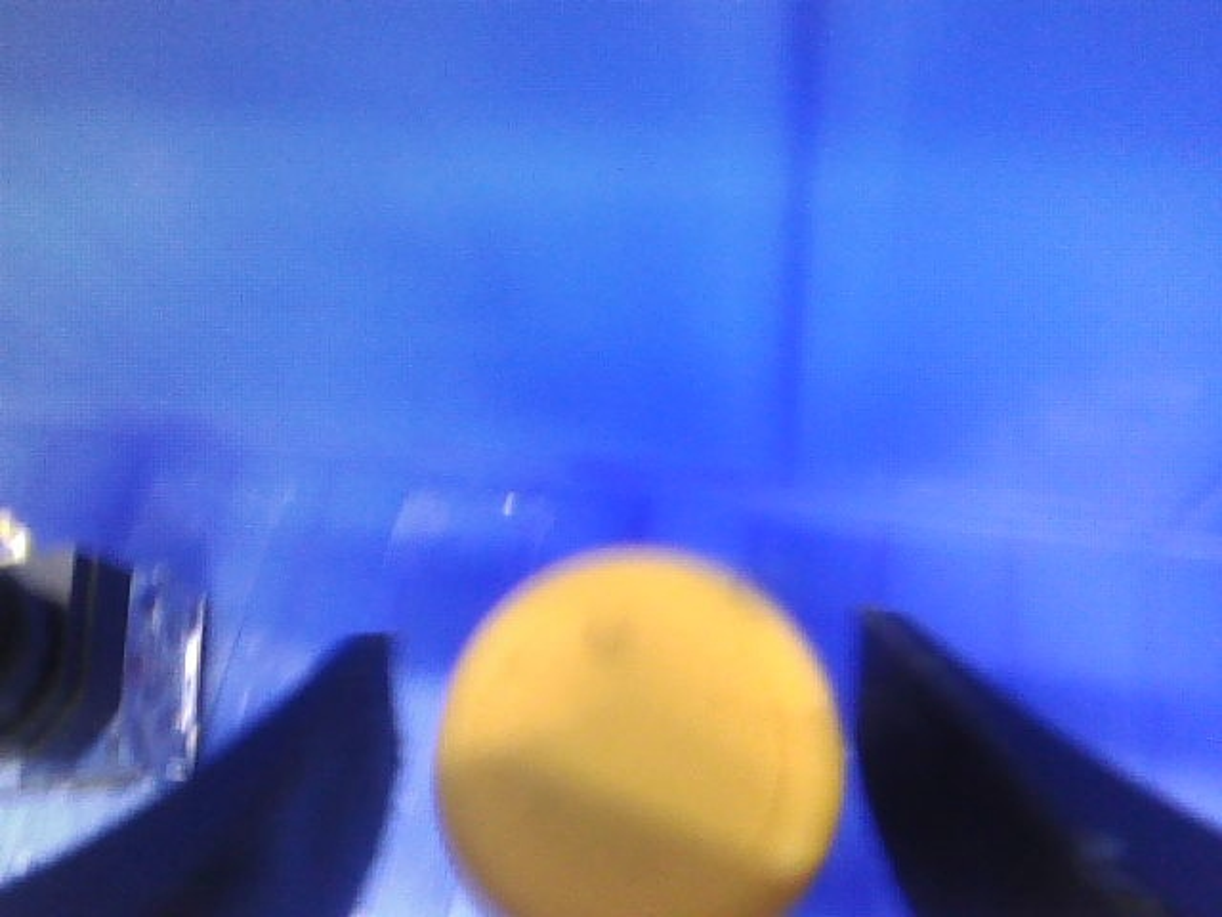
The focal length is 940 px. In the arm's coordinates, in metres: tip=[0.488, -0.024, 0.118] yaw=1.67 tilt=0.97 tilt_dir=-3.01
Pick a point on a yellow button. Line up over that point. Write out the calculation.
Yellow button: pixel (642, 746)
Where the gripper would land: (628, 695)
Error right in the picture: about 0.003 m
Error up in the picture: about -0.014 m
Picture right, in the arm's axes = (cos(yaw), sin(yaw)) = (cos(1.67), sin(1.67)) = (-0.099, 0.995)
Picture up, in the arm's axes = (-sin(yaw), cos(yaw)) = (-0.995, -0.099)
Move = error right * picture right + error up * picture up = 0.003 * (-0.099, 0.995) + (-0.014) * (-0.995, -0.099) = (0.014, 0.004) m
New position = tip + move = (0.488, -0.024) + (0.014, 0.004) = (0.502, -0.020) m
Length of the move = sqrt(0.014^2 + 0.004^2) = 0.015 m
Lined up before the move (within 0.02 m)? 0.015 < 0.02, so yes
